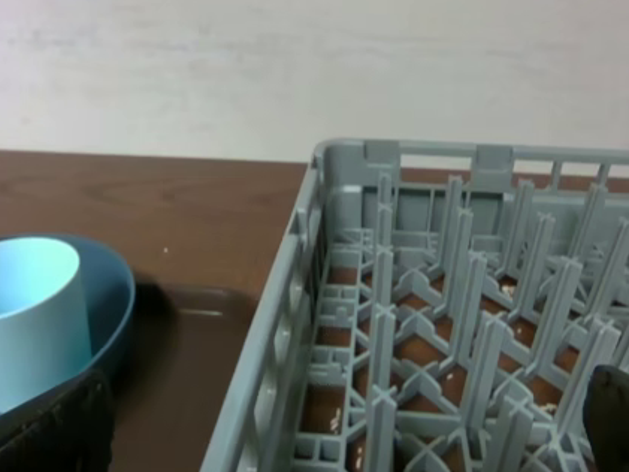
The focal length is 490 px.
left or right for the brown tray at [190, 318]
left
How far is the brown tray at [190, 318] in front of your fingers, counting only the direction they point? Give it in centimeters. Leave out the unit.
23.0
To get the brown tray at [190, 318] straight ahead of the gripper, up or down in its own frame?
down
